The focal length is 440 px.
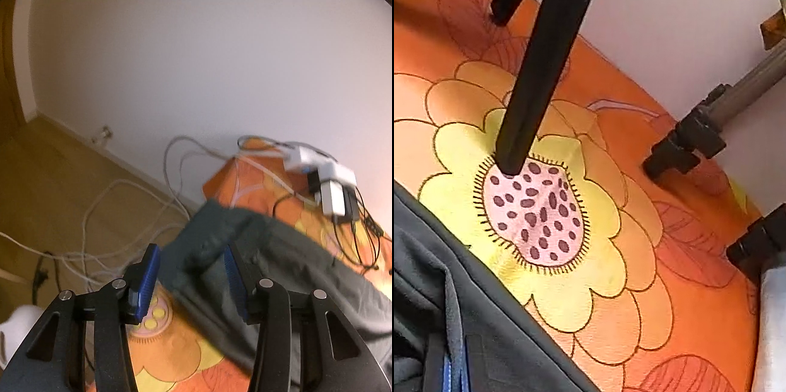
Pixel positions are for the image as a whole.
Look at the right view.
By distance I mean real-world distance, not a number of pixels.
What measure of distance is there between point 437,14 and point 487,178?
4.44 inches

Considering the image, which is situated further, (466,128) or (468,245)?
(466,128)

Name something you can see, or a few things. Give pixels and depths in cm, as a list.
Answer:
- black tripod [543, 26]: 15.4 cm

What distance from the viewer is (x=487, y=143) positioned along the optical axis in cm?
18.4

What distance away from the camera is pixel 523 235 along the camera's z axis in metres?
0.168

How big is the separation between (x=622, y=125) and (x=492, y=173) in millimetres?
118

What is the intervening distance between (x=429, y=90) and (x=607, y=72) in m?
0.152

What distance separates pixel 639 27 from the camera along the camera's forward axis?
11.84 inches

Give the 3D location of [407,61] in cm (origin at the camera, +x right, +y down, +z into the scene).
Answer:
(-8.0, -6.4, 18.2)

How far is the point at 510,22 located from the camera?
0.861ft

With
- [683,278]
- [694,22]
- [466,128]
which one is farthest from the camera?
[694,22]

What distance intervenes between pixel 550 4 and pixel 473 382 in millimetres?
128

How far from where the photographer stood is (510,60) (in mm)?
234

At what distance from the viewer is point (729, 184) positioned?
1.110ft

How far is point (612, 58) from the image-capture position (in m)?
0.320

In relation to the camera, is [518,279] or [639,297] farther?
[639,297]

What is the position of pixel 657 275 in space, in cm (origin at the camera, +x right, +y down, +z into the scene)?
(3.5, 3.7, 21.3)

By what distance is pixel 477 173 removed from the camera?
0.171 m
